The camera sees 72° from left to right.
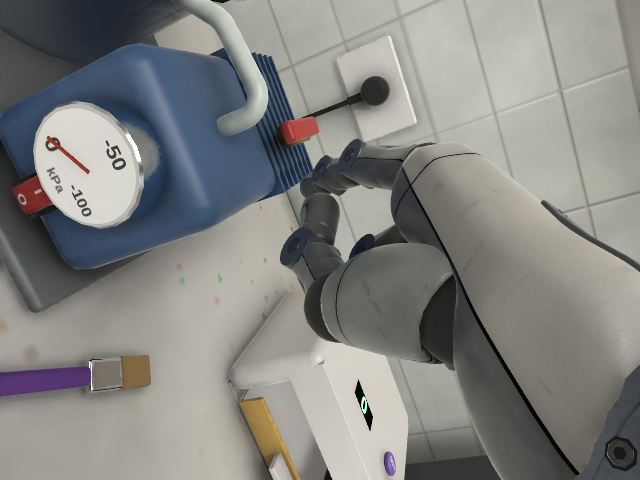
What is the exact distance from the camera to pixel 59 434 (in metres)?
0.244

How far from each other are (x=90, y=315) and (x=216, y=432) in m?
0.150

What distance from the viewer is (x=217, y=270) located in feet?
1.415

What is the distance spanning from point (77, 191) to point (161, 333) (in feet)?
0.515

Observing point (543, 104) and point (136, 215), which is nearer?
point (136, 215)

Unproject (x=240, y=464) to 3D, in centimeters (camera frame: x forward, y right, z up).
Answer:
(38.2, -6.8, -19.3)

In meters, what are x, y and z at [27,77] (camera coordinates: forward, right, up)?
(0.277, -0.183, 0.101)

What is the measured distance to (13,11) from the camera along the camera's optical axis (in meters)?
0.259

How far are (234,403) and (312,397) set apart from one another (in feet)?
0.244

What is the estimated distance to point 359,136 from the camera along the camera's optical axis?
60.4 cm

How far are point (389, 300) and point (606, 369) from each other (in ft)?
0.148

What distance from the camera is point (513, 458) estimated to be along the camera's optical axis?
7.5cm

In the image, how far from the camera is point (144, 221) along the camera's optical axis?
0.233 meters

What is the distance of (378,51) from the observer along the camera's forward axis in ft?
1.838

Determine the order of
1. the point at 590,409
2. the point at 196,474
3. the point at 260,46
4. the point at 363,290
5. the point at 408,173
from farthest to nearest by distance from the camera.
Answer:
1. the point at 260,46
2. the point at 196,474
3. the point at 408,173
4. the point at 363,290
5. the point at 590,409

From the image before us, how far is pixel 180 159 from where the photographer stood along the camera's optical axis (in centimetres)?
22.0

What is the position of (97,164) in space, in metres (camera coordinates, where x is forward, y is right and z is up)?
(0.205, -0.103, 0.035)

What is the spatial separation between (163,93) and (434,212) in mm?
162

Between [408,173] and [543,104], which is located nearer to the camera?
[408,173]

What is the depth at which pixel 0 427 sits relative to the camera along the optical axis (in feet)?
0.714

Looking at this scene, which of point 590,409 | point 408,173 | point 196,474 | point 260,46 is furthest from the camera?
point 260,46

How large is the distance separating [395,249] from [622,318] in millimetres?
50

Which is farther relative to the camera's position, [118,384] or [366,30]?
[366,30]
